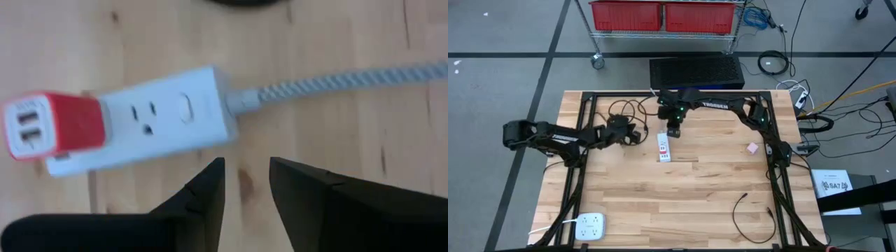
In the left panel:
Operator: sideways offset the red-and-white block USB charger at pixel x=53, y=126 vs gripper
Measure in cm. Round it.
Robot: It's 9 centimeters to the left.
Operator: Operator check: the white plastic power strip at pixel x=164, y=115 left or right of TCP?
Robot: Easy: left.
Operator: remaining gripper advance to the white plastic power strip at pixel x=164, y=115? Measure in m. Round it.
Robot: About 0.03 meters, forward only.
